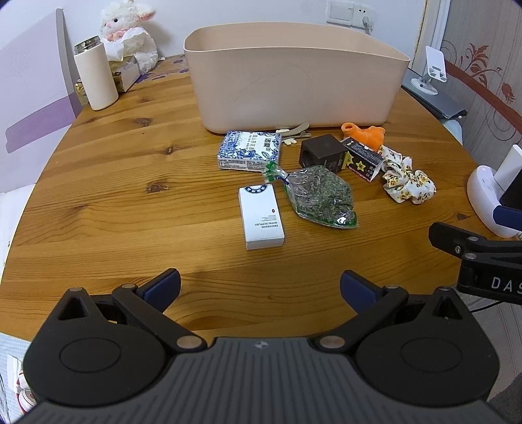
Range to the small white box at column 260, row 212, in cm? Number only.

21.3

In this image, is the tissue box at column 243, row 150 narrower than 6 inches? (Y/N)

Y

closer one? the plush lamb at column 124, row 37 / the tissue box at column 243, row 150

tissue box

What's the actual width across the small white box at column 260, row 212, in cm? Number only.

3.3

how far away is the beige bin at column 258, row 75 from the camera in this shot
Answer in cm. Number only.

23.4

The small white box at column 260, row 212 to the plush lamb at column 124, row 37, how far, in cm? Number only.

56.1

